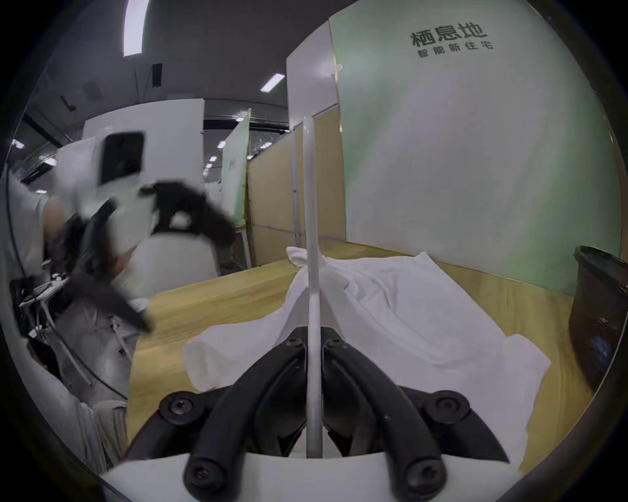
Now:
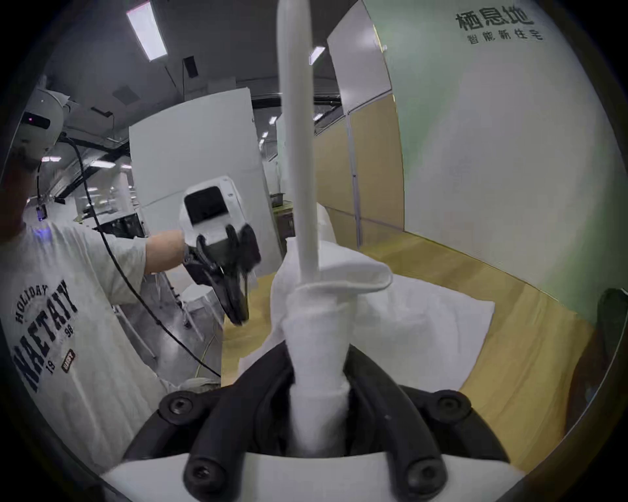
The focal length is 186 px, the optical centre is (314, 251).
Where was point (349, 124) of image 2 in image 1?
[294, 139]
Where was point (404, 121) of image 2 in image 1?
[348, 132]
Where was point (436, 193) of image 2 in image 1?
[378, 198]
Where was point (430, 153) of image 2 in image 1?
[373, 159]
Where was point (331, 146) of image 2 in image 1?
[274, 164]
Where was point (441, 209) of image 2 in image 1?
[384, 213]
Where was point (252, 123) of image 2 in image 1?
[200, 136]
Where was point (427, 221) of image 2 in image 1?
[370, 227]
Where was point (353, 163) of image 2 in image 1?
[295, 178]
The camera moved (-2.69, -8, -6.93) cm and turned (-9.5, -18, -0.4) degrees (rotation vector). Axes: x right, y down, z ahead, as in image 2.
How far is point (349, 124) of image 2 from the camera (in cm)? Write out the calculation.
Same point in image 1: (294, 139)
Lens distortion: too large to triangulate
Depth ≈ 94.9 cm
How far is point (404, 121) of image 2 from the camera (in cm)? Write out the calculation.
Same point in image 1: (348, 132)
Lens distortion: too large to triangulate
Depth ≈ 59.0 cm
